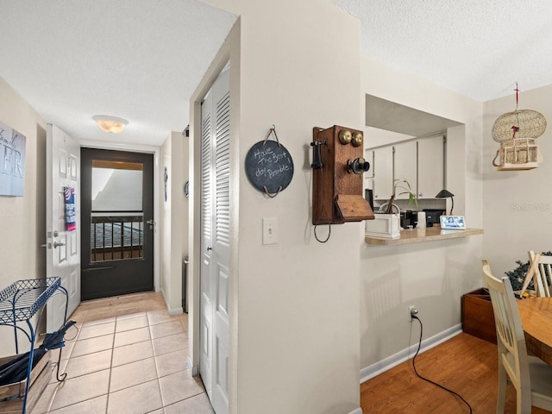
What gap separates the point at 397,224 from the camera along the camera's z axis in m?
1.93

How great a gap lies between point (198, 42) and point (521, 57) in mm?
2390

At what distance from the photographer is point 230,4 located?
4.00 feet

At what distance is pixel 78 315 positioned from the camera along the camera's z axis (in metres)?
3.12

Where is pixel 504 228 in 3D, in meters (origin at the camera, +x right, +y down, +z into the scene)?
(2.36, 0.22, 2.73)

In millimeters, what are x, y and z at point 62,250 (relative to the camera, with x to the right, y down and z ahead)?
(-2189, 447, 2715)

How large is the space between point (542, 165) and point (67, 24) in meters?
3.78

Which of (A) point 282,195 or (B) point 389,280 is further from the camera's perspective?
(B) point 389,280

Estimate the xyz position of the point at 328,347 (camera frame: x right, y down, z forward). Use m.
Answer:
(0.29, 0.78, 1.48)

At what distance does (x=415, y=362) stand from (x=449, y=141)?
2211mm

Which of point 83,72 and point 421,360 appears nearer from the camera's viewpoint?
point 83,72

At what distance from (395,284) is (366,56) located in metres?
1.78

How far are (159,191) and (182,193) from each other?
87cm

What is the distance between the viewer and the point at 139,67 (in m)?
1.74

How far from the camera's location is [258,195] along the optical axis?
128cm

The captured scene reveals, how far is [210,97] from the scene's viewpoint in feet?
6.04

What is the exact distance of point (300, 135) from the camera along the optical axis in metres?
1.40

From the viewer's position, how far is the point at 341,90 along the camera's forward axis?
154 cm

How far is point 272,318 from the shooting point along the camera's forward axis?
1311mm

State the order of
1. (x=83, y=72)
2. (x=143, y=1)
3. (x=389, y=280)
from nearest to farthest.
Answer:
1. (x=143, y=1)
2. (x=83, y=72)
3. (x=389, y=280)

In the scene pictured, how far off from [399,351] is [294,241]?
64.0 inches

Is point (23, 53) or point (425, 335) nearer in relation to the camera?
point (23, 53)

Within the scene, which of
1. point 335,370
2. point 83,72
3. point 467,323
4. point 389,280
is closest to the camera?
point 335,370
